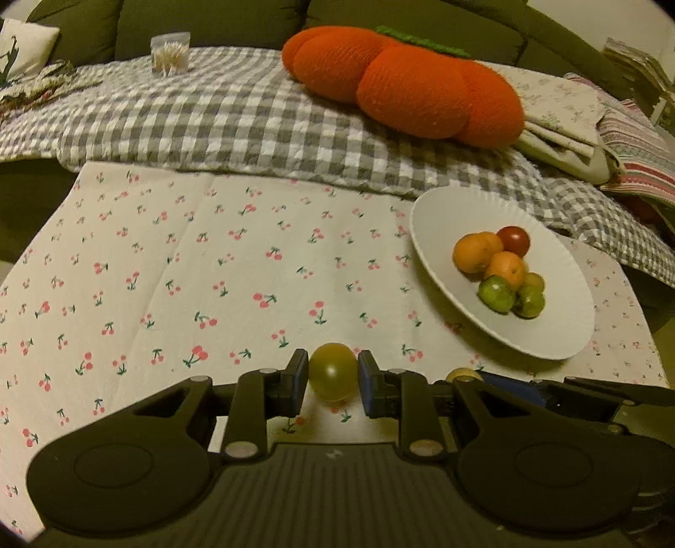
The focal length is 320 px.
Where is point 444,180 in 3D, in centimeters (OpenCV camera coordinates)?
(12.9, -12.0, 33.8)

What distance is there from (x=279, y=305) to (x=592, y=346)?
330 mm

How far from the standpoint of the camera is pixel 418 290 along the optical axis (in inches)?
10.19

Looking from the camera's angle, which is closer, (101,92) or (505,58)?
(101,92)

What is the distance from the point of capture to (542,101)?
17.60 inches

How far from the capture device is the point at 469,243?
251mm

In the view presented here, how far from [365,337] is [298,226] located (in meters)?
0.120

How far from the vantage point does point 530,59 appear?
583 mm

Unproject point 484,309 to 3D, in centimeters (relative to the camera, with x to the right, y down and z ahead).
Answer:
(12.3, 2.2, 23.6)

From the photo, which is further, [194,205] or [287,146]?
[287,146]

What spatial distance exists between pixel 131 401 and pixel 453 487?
7.59 inches

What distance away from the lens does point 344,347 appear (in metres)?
0.160

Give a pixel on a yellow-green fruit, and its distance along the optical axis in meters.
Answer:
(333, 376), 0.150 meters

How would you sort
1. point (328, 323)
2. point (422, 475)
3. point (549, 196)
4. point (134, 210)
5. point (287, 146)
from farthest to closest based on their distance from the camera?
point (549, 196) → point (287, 146) → point (134, 210) → point (328, 323) → point (422, 475)

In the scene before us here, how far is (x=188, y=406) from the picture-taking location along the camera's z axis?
0.075m

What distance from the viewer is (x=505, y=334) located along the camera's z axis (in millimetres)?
209

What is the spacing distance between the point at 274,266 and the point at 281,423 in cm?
12.5

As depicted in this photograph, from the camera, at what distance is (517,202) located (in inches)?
13.78
